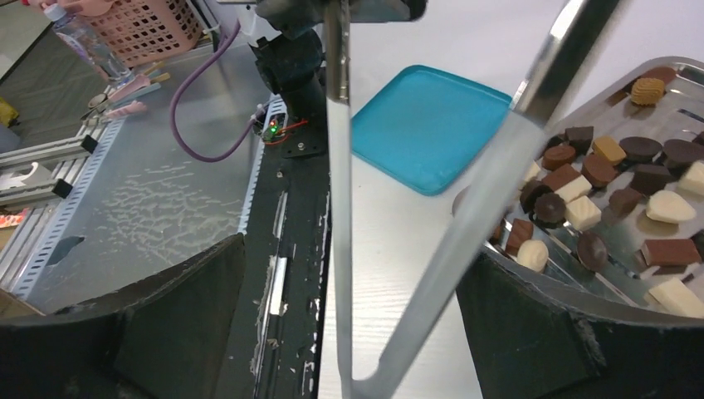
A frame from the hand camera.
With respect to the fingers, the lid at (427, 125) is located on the right.
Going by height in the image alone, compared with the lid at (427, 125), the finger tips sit lower.
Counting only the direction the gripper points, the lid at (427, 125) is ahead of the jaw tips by 0.310 metres.
